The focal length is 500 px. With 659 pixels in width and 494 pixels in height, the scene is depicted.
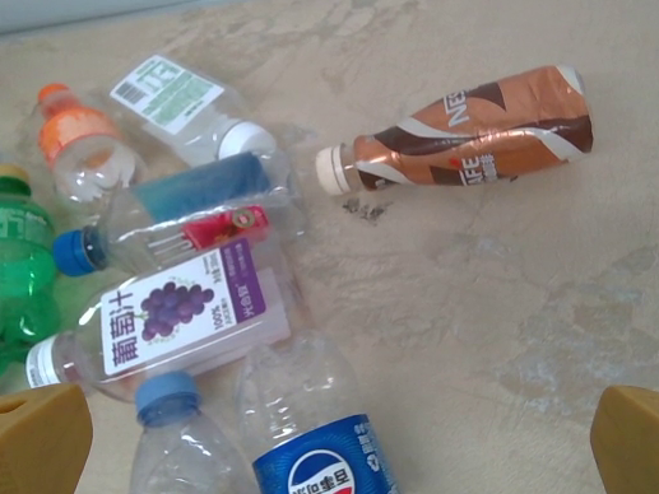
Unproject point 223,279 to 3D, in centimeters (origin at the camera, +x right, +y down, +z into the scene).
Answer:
(-5.9, 1.8, 28.3)

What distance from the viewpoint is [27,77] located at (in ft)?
1.699

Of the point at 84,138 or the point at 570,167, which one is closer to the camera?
the point at 570,167

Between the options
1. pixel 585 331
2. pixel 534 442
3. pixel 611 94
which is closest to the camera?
pixel 534 442

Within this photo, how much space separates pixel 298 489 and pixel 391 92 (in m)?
0.292

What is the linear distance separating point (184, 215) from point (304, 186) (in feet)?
0.305

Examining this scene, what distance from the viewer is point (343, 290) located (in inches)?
12.18

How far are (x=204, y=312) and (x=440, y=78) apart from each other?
0.826 feet

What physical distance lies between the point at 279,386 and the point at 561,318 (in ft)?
0.515

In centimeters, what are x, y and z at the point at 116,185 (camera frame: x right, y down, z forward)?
(-15.4, -4.5, 36.4)

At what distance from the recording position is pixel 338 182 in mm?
325

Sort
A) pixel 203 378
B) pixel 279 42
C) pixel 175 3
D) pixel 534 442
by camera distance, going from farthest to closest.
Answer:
pixel 175 3 → pixel 279 42 → pixel 203 378 → pixel 534 442

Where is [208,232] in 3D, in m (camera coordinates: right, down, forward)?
(-0.072, -0.009, 0.302)

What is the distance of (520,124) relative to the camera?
0.898 ft

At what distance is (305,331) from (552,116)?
185 mm

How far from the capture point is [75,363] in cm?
28.2

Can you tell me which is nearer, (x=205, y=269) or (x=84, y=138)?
(x=205, y=269)

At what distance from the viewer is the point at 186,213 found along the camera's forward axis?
0.302 m

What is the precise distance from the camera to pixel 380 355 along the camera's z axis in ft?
0.930

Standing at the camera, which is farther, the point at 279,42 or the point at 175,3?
the point at 175,3

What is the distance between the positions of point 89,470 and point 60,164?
0.201m

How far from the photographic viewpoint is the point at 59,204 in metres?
0.402

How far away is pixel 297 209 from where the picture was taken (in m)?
0.322
